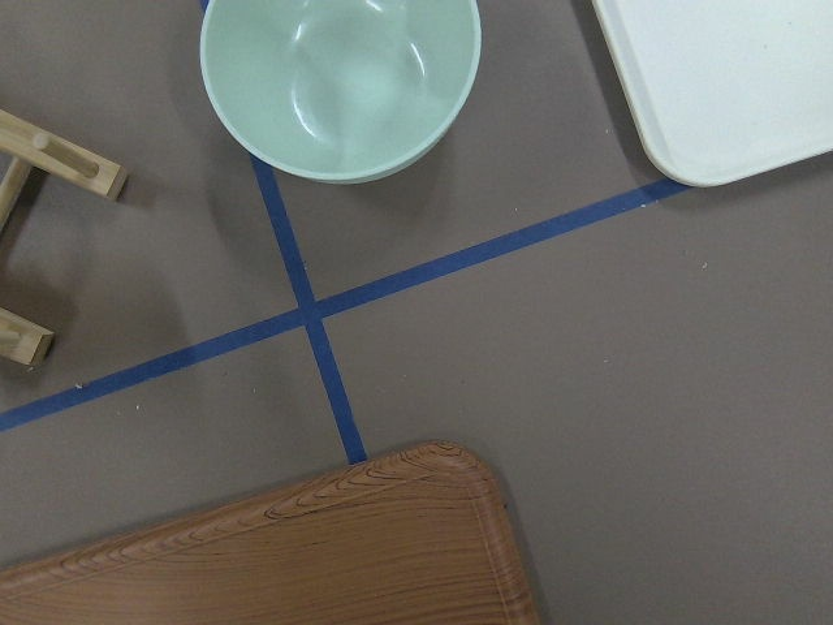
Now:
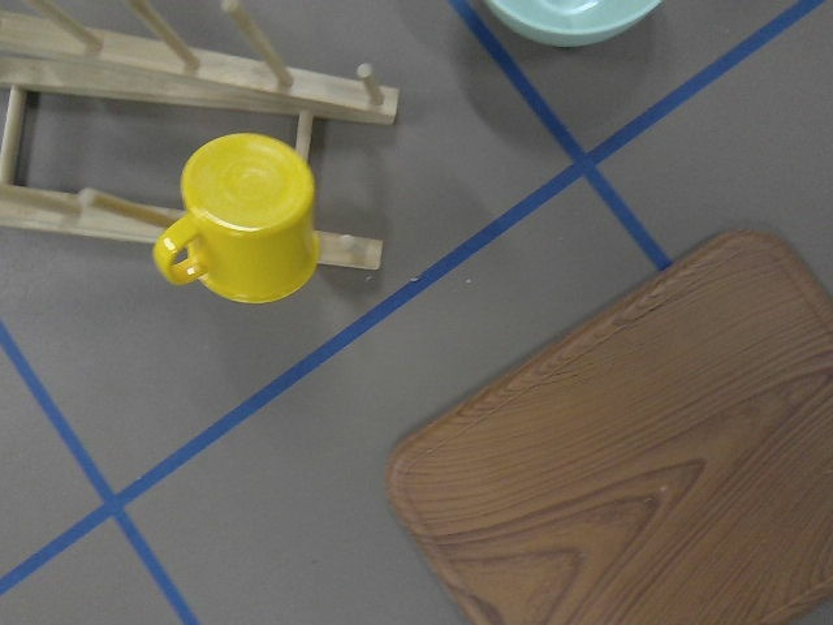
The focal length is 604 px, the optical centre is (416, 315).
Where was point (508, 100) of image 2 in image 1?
[249, 214]
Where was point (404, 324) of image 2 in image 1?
[51, 433]
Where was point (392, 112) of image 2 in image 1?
[103, 189]
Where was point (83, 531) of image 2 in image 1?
out of view
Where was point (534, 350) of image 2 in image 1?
[182, 511]
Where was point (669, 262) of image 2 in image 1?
[364, 456]
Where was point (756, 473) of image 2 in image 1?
out of view
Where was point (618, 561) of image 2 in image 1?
out of view
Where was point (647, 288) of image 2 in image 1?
[320, 483]
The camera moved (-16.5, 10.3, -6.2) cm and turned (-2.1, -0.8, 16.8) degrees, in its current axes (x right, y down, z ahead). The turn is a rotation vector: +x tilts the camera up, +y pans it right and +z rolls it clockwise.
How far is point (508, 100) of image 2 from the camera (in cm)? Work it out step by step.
In image 1: (249, 214)
Lens distortion: small
Without the rotation = (249, 214) rotated by (2.1, 0.8, -16.8) degrees = (232, 243)
Parallax in x = 232 - 508 = -276 px
Pixels from centre = 232 - 416 = -184 px
Depth = (focal length * move right - pixels from centre * move ahead) / parallax = (604 * (-16.5) - (-184) * (-6.2)) / (-276) = (-9966 - 1140.8) / (-276) = -11106.8 / (-276) = 40.2 cm
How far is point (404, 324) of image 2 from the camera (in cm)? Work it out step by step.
In image 1: (51, 433)
Lens distortion: small
Without the rotation = (51, 433) rotated by (2.1, 0.8, -16.8) degrees = (111, 507)
Parallax in x = 111 - 404 = -293 px
Pixels from centre = 111 - 416 = -305 px
Depth = (focal length * move right - pixels from centre * move ahead) / parallax = (604 * (-16.5) - (-305) * (-6.2)) / (-293) = (-9966 - 1891) / (-293) = -11857 / (-293) = 40.5 cm
